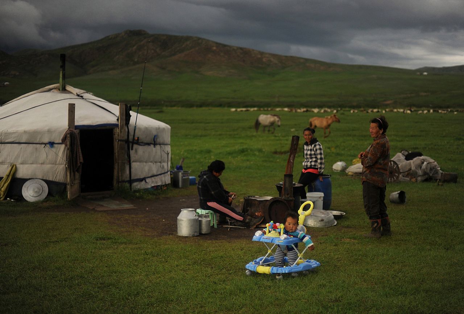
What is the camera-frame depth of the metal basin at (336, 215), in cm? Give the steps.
Edges: (328, 211), (345, 214)
Actual span across the line of sight ≈ 28.8 cm
Span in the image = √((345 - 328)² + (214 - 211)²) = 17 px
Focal length ≈ 490 px
Depth = focal length × actual span / span in the image = 490 × 28.8 / 17 = 830.1 cm
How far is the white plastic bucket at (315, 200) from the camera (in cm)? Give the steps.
Edges: (315, 192), (315, 209)
Actual span across the line of sight ≈ 28.3 cm
Span in the image = 209 - 192 = 17 px
Depth = focal length × actual span / span in the image = 490 × 28.3 / 17 = 815.7 cm
